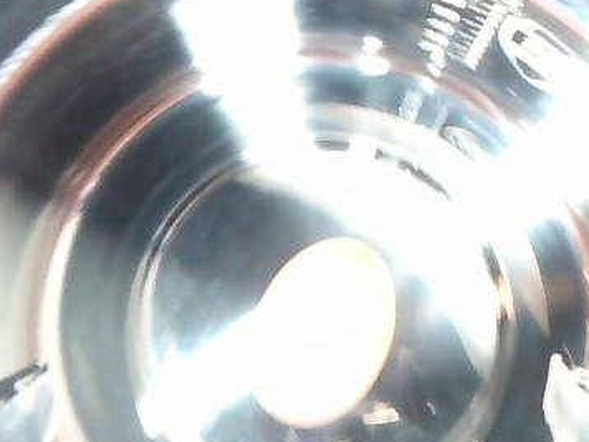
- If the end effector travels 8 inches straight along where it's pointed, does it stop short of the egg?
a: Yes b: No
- b
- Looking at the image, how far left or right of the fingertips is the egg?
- 0.2 inches right
